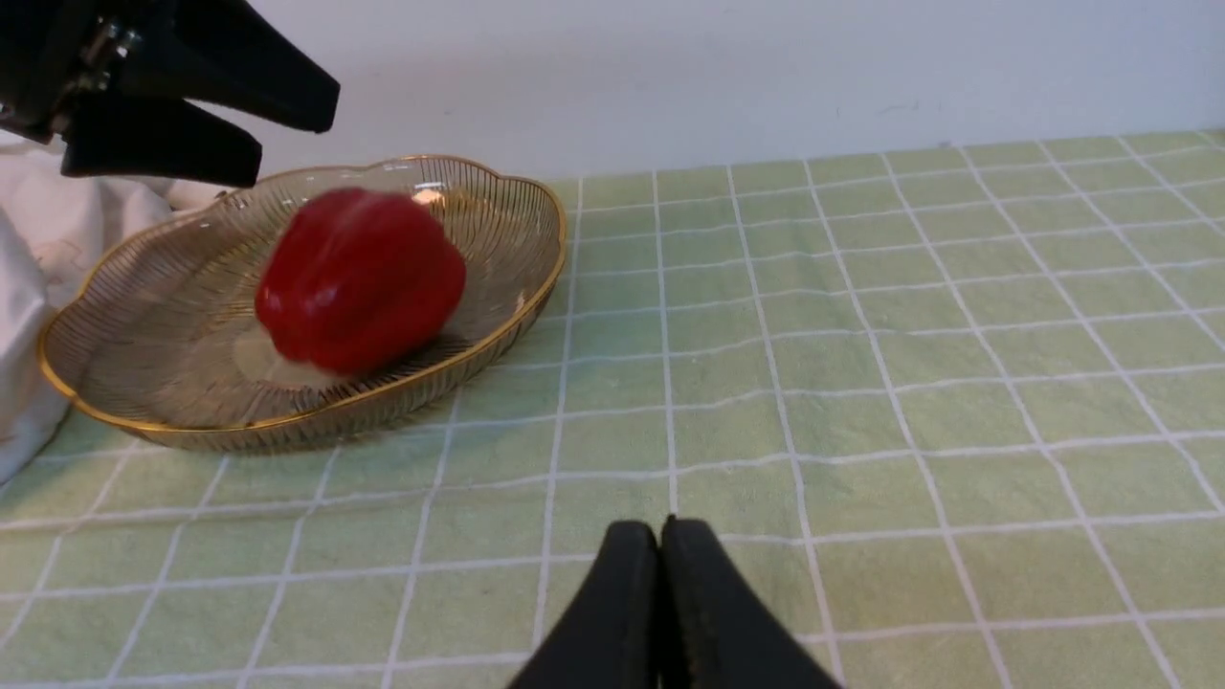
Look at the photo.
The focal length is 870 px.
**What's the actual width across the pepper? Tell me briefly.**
Looks like 9.2 cm.

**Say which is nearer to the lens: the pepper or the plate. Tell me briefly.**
Looks like the pepper.

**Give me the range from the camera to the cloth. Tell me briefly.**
I'd say 40.9 cm.

